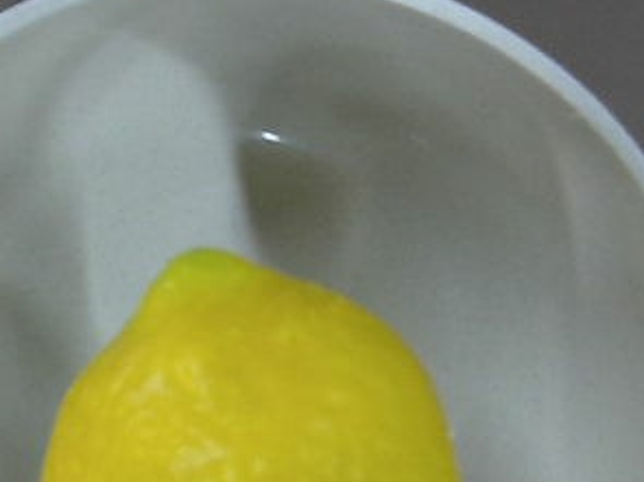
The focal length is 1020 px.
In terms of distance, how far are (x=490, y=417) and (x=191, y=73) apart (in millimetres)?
98

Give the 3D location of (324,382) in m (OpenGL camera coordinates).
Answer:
(0.000, -0.018, -0.132)

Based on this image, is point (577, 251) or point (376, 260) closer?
point (577, 251)

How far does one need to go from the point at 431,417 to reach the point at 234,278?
3.3 centimetres

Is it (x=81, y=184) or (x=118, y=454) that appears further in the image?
(x=81, y=184)

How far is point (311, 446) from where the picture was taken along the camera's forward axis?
5.04 inches

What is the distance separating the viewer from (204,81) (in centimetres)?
20.7

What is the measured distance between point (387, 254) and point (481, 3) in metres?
0.056

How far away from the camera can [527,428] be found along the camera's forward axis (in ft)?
0.705

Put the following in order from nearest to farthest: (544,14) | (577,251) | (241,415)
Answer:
(241,415)
(577,251)
(544,14)

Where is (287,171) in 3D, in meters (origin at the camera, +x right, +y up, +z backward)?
(-0.008, 0.015, -0.223)

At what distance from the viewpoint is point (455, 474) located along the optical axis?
0.472 ft

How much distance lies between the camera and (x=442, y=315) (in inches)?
9.09

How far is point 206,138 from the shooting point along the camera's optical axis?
0.218 metres

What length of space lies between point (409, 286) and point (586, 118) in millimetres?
87

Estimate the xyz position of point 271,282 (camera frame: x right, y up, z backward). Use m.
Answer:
(-0.007, -0.006, -0.142)

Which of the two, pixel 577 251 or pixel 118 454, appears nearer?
pixel 118 454

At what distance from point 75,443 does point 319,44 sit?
0.323 feet

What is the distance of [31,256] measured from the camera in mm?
209

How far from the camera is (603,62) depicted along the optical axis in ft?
0.723

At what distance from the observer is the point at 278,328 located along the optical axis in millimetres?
134

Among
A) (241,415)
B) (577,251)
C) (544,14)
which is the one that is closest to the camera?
(241,415)

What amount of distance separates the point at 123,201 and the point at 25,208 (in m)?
0.024
